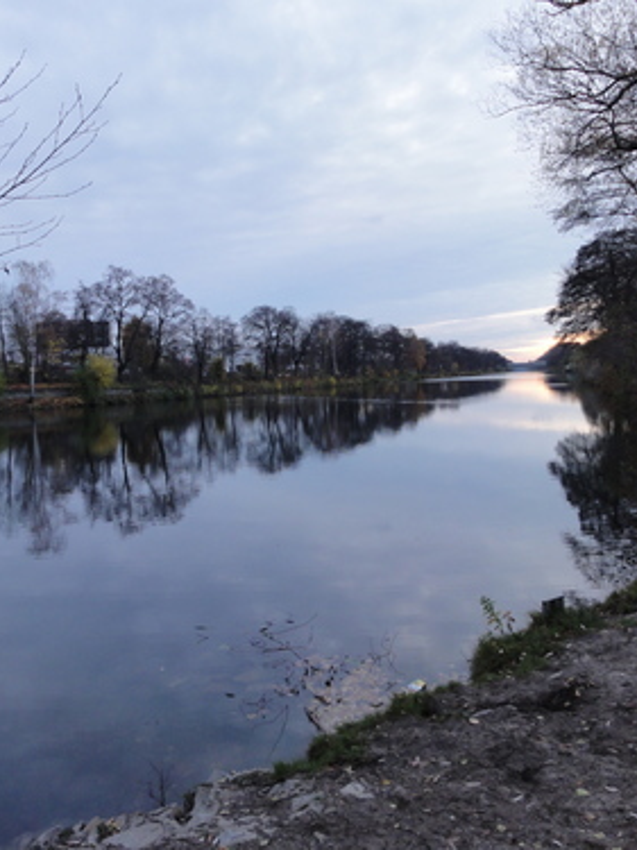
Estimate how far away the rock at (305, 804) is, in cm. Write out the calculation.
Opposite edges: (291, 808), (323, 800)
Real size ≈ 19.1 cm
Size in pixels = √((323 - 291)² + (808 - 800)²) = 33 px
Focal length ≈ 650 px
Distance = focal length × real size / size in pixels = 650 × 19.1 / 33 = 376.2 cm
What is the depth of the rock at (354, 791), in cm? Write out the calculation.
Opposite edges: (342, 787), (374, 795)
Real size ≈ 19.5 cm
Size in pixels = √((374 - 342)² + (795 - 787)²) = 33 px
Distance = focal length × real size / size in pixels = 650 × 19.5 / 33 = 384.1 cm
